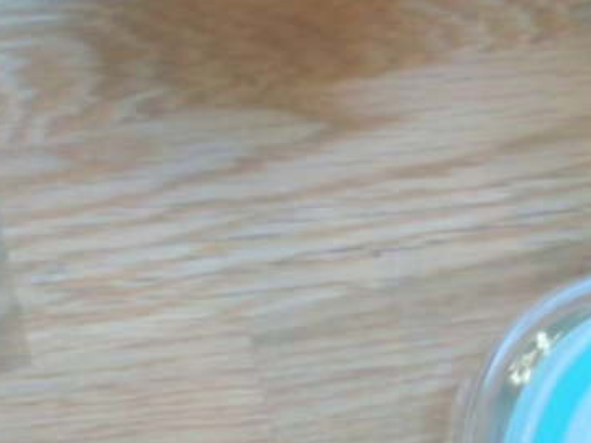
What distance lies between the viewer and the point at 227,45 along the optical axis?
0.806ft

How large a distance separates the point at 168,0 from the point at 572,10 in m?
0.10

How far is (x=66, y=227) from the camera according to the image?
22.9 centimetres

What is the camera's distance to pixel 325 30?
252 mm

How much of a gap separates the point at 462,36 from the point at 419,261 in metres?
0.06

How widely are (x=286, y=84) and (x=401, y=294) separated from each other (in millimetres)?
59

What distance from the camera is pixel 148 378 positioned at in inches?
8.91

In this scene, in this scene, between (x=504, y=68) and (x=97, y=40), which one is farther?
(x=504, y=68)

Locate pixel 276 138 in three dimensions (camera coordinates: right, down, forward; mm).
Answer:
(-5, -20, 244)

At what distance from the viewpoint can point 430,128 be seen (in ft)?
0.83

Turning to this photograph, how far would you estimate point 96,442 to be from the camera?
0.22 meters

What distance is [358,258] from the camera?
242 mm

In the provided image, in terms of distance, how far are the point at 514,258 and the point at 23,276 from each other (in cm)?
12.1

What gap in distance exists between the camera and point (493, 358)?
24.4 cm

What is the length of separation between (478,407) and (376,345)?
0.03 meters

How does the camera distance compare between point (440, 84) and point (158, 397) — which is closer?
point (158, 397)

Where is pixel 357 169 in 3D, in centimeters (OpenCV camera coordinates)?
(1.5, -1.3, 24.6)

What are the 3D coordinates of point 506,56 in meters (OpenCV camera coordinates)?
(0.054, -0.042, 0.260)

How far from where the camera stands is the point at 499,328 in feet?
0.81
